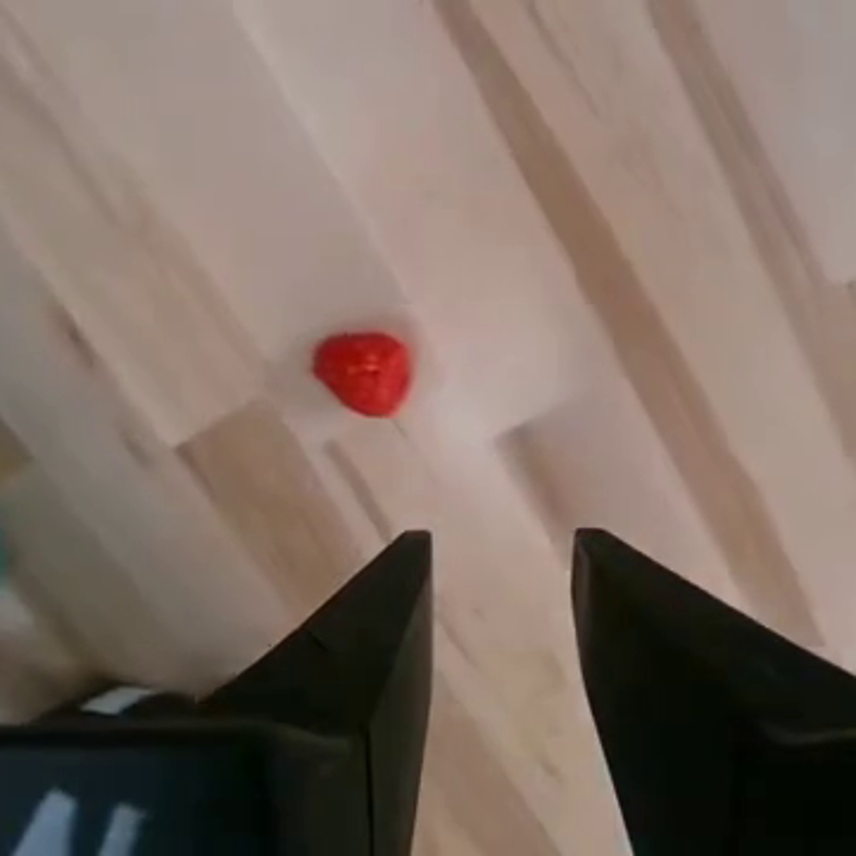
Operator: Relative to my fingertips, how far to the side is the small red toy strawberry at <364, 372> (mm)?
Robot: left by 30 millimetres
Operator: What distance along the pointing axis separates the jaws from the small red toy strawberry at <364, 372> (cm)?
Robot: approx. 10.1 centimetres
